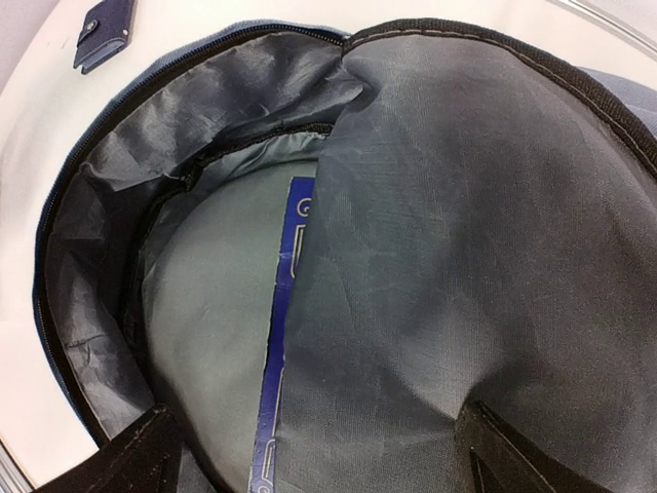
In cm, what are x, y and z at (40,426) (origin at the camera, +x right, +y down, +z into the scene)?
(-30.6, 19.5, 26.6)

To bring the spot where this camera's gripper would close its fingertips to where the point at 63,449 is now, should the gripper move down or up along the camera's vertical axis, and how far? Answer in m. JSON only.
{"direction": "down", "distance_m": 0.157}

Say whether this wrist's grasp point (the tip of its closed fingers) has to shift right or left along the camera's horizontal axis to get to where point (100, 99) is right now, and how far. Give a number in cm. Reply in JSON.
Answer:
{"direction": "left", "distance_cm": 23.3}

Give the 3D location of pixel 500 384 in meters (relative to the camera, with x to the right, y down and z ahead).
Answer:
(0.052, 0.039, 0.088)

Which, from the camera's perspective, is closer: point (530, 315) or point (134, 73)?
point (530, 315)

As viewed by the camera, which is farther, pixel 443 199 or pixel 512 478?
pixel 443 199

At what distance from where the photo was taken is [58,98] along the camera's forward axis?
324 mm

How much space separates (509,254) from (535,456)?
2.22 inches

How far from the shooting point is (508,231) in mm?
94

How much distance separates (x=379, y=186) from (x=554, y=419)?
93 millimetres

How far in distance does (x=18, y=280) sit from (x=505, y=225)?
446 millimetres

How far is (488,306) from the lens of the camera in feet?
0.306

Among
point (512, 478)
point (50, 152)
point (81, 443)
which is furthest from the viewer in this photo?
point (50, 152)

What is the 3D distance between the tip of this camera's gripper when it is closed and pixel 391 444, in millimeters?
22

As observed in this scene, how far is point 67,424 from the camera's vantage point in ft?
0.841

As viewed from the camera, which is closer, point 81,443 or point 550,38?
point 550,38

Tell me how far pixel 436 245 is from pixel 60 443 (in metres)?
0.397

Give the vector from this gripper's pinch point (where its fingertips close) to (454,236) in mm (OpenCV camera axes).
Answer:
(38, -54, 8)

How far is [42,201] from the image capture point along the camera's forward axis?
300 millimetres

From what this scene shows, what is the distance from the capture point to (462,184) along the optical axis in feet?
0.336

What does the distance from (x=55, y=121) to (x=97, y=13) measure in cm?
14.3

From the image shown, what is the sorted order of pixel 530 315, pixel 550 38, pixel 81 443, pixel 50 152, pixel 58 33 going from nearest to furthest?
pixel 530 315, pixel 550 38, pixel 81 443, pixel 50 152, pixel 58 33

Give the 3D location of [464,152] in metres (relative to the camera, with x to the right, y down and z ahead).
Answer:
(0.045, -0.030, 0.102)

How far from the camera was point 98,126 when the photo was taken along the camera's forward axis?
145 millimetres

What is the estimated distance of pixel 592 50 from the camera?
19.4 cm

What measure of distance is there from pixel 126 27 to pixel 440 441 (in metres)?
0.438

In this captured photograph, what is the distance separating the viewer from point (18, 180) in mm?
322
